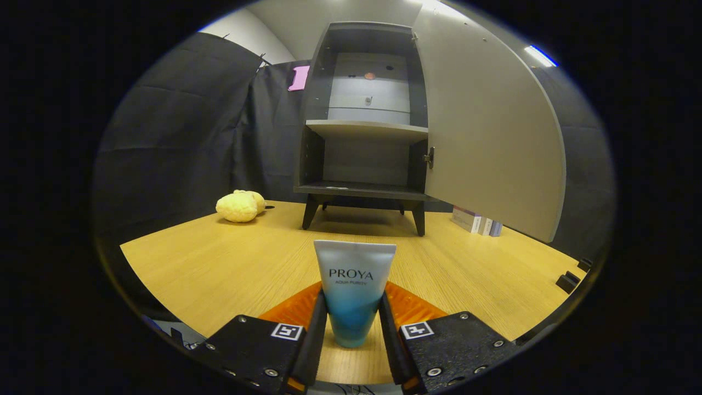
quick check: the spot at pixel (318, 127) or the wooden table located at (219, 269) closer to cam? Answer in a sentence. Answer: Of the two, the spot at pixel (318, 127) and the wooden table located at (219, 269), the one nearest the camera is the wooden table located at (219, 269).
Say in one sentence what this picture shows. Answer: It shows a gripper holding a PROYA tube in front of an open cabinet on a wooden table.
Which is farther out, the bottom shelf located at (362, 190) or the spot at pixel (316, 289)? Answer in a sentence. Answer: In terms of distance to the camera, between the bottom shelf located at (362, 190) and the spot at pixel (316, 289) the larger belongs to the bottom shelf located at (362, 190).
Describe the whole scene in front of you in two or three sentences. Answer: My gripper is holding a white-to-blue PROYA tube above a light wooden table. Behind it stands a dark cabinet on short legs with its pale door open and a shelf inside. A yellow, lumpy object sits to the left, and dark fabric hangs around the area.
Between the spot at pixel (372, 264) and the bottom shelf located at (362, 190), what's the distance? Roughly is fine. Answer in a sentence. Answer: The direct distance between the spot at pixel (372, 264) and the bottom shelf located at (362, 190) works out to 351 mm.
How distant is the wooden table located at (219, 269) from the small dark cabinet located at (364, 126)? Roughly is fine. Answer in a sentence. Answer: From the small dark cabinet located at (364, 126) to the wooden table located at (219, 269) it is 470 mm.
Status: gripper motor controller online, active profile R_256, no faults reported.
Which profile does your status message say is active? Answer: Profile R_256
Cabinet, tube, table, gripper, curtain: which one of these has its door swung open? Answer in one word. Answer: Cabinet
